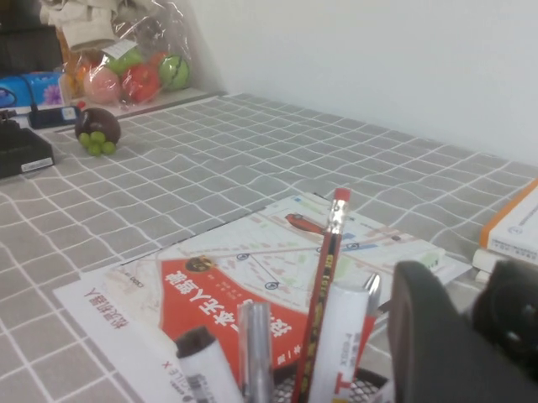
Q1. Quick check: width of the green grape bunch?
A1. 44 mm

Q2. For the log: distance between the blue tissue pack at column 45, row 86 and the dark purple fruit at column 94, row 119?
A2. 337 mm

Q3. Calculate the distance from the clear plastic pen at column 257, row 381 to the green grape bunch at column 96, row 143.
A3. 627 mm

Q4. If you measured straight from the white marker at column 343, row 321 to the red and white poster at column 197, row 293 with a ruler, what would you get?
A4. 220 mm

